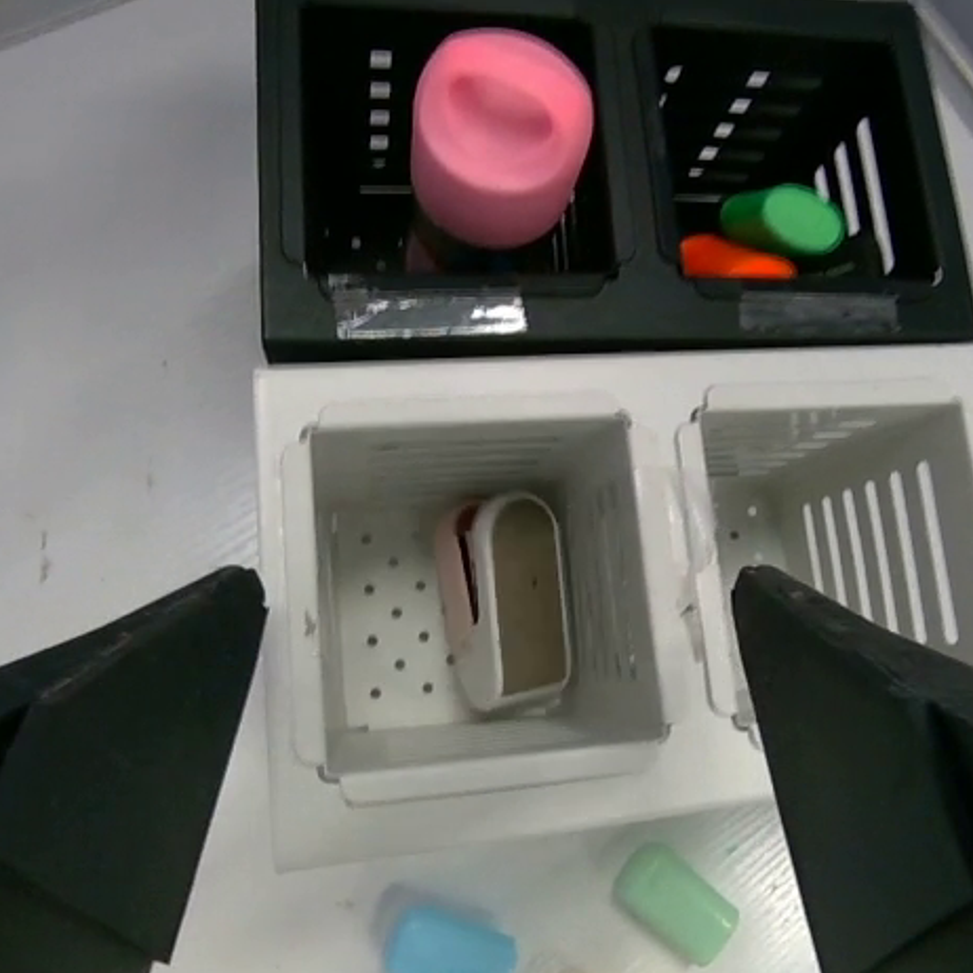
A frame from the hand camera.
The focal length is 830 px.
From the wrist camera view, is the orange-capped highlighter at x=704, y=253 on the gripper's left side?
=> No
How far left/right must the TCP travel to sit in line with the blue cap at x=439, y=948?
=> Seen from the wrist camera, the blue cap at x=439, y=948 is offset from the fingertips by 2.3 centimetres left.
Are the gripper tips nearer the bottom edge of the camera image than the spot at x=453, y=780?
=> No.
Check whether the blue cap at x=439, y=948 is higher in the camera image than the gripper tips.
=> No.
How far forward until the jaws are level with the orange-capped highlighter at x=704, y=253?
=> Moving straight along its axis, the tool tip reaches the level of the orange-capped highlighter at x=704, y=253 after 13.0 centimetres.
